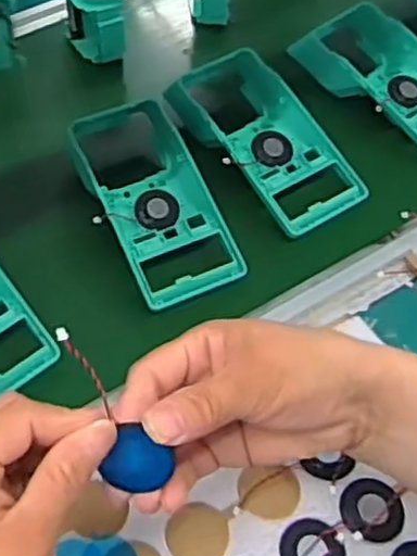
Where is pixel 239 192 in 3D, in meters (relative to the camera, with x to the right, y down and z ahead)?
(0.025, -0.070, 0.602)

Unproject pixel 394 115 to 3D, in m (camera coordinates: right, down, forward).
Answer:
(0.161, -0.141, 0.644)

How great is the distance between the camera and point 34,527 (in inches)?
11.35

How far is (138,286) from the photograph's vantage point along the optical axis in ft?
1.778

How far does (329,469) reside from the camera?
44.3 cm

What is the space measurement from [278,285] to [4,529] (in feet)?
1.140

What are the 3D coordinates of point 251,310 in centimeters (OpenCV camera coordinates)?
(3.2, 2.4, 57.7)

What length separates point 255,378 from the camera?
1.097 feet

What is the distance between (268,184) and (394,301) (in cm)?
13.6

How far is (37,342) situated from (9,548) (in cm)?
24.6

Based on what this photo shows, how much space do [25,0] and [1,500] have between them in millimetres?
742

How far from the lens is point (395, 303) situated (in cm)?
54.5

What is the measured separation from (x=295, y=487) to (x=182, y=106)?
0.331m

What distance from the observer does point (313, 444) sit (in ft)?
1.172

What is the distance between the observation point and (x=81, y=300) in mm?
532

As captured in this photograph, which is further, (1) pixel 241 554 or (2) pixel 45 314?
(2) pixel 45 314

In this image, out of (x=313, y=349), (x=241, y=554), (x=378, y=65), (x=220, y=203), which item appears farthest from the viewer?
(x=378, y=65)

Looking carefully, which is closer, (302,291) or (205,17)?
(302,291)

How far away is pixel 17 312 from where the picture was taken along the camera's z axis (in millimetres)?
518

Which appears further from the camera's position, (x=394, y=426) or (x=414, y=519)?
(x=414, y=519)

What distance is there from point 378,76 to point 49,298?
0.389 metres

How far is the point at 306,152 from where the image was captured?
0.627 m

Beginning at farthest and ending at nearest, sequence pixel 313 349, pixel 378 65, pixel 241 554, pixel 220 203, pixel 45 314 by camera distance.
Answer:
pixel 378 65
pixel 220 203
pixel 45 314
pixel 241 554
pixel 313 349
